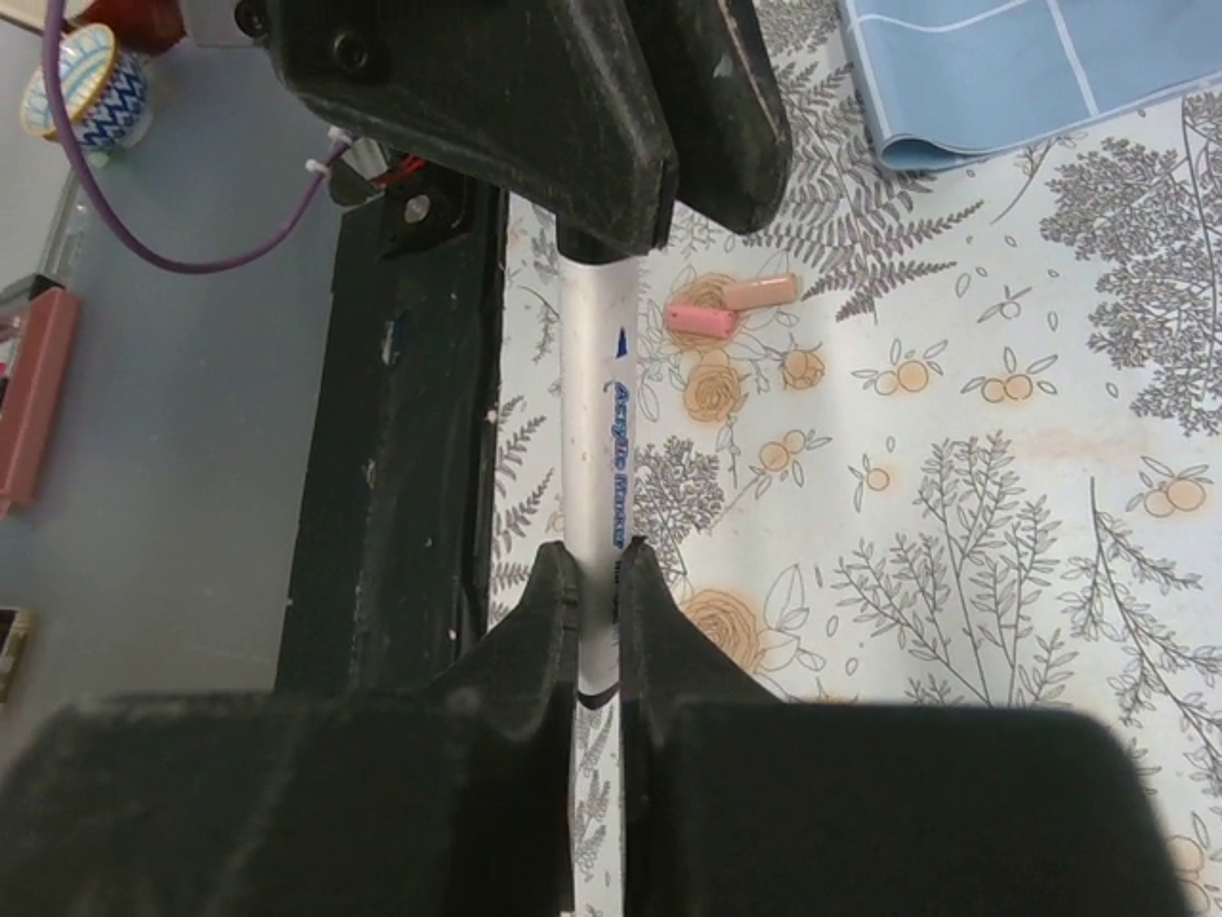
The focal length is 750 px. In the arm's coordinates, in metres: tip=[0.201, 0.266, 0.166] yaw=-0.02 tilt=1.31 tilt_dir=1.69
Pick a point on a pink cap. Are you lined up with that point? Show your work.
Pink cap: pixel (690, 319)
Spot straight below the gripper: (604, 563)
Offset right in the image ~ -0.031 m (as if seen from straight overhead; perspective puts the point's pixel right of the landing spot)
Offset up in the image ~ 0.150 m
Image right, in the arm's axes = (cos(yaw), sin(yaw)) = (cos(-0.02), sin(-0.02)) = (1.000, -0.020)
Image up, in the arm's axes = (-sin(yaw), cos(yaw)) = (0.020, 1.000)
Move = offset right * image right + offset up * image up = -0.031 * (1.000, -0.020) + 0.150 * (0.020, 1.000) = (-0.028, 0.151) m
Target = tip + move = (0.201, 0.266) + (-0.028, 0.151) = (0.173, 0.417) m
Length of the move = sqrt((-0.028)**2 + 0.151**2) = 0.154 m
Lined up (within 0.02 m)? 0.154 >= 0.02, so no
